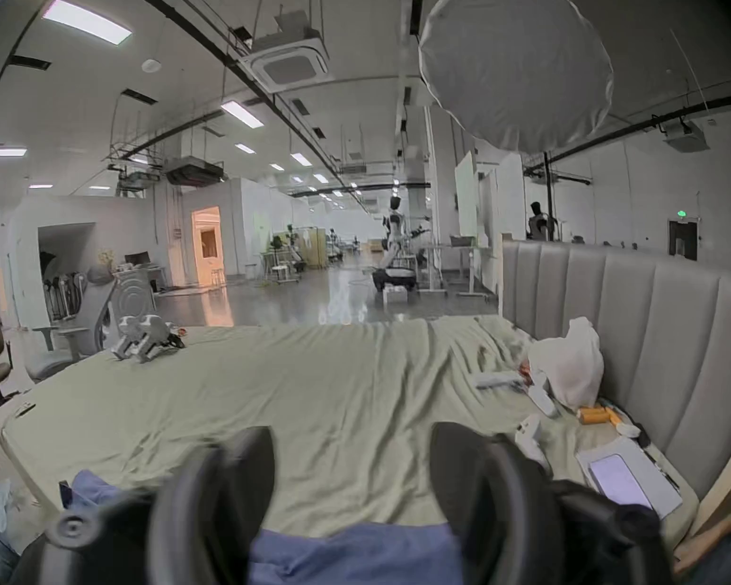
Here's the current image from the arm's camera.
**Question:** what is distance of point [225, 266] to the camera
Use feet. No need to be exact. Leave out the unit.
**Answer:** 22

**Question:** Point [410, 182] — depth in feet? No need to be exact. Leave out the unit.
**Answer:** 23

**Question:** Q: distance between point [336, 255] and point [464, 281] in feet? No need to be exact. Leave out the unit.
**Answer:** 12

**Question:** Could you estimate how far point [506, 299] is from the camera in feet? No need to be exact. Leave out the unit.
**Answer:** 4

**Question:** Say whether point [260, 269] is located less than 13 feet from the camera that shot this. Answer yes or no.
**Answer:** No.

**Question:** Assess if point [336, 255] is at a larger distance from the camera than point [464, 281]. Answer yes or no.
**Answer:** Yes.

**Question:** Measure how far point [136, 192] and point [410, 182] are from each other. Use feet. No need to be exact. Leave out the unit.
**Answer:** 26

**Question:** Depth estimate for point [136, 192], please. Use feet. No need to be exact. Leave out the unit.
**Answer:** 18

